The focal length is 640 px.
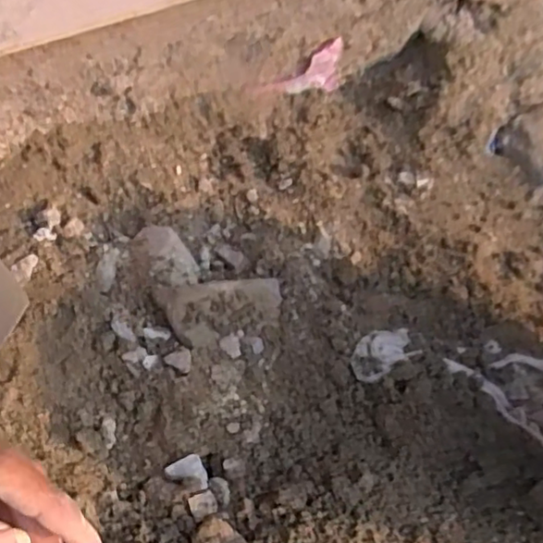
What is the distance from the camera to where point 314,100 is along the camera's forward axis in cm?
72.4

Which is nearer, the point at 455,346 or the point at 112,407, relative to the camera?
the point at 112,407

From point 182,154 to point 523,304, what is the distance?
354 mm

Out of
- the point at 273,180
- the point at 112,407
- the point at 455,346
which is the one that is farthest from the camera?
the point at 273,180

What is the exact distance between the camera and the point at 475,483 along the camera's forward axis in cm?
54.1

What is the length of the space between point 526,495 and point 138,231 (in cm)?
40.8

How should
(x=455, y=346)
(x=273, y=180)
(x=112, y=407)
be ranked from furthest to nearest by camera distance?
(x=273, y=180)
(x=455, y=346)
(x=112, y=407)

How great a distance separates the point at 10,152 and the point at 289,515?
40.9 cm

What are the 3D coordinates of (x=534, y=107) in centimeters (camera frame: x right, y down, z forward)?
(24.7, -15.2, 72.5)

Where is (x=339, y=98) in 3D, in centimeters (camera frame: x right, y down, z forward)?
(6.3, -17.5, 73.4)

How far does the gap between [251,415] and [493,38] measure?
0.44 metres

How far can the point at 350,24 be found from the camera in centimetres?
67.6

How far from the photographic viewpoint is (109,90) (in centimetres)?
59.2

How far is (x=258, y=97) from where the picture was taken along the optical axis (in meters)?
0.69

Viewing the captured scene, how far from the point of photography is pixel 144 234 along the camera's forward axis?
0.62m

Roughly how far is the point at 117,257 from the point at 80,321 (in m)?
0.07

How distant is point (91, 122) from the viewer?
62.2 centimetres

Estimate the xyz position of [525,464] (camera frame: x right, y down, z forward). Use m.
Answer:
(0.203, 0.161, 0.556)

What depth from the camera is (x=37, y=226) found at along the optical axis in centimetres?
59.5

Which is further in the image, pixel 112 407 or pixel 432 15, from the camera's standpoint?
pixel 432 15

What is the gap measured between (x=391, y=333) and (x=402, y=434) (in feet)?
0.33

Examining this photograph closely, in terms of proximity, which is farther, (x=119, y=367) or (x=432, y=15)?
(x=432, y=15)

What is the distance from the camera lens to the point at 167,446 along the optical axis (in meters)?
0.53
